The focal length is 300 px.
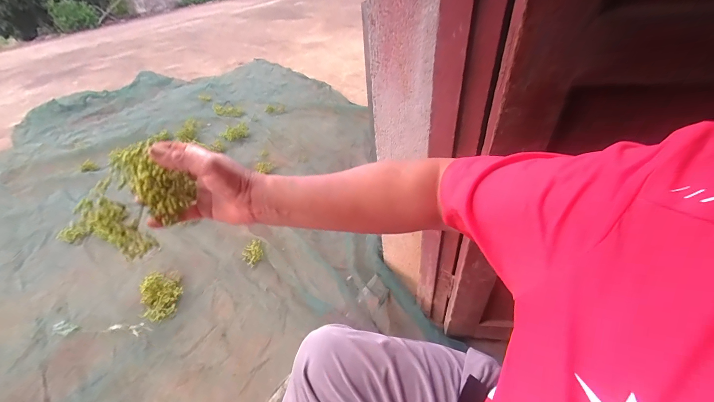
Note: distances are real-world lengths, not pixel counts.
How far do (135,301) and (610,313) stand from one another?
4.542 ft

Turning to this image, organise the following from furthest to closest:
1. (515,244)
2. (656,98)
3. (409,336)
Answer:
(409,336) → (656,98) → (515,244)

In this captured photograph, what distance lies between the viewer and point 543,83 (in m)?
0.40

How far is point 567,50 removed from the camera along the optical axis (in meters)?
0.37

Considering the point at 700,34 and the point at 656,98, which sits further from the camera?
the point at 656,98

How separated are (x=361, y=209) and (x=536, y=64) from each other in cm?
28.9

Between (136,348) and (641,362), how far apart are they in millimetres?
1262

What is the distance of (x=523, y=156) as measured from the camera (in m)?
0.29

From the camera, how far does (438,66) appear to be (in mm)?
474

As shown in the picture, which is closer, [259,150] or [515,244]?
[515,244]

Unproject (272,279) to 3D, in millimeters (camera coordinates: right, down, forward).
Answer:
(-321, 299, 1149)

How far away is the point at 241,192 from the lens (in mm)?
340

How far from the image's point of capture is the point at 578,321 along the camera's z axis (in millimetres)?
213

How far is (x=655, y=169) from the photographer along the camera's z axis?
0.18m

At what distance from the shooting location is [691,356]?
157mm

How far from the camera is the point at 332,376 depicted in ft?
1.53

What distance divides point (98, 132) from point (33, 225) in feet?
3.19

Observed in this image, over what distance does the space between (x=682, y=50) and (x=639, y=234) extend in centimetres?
34.7

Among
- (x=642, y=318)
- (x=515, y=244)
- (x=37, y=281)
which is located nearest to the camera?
(x=642, y=318)

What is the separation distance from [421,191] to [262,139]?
1719mm

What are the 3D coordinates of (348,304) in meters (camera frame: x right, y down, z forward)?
(-0.029, 0.344, 0.998)

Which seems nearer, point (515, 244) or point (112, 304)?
point (515, 244)

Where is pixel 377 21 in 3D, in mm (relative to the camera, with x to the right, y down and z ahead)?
(36, -319, 534)
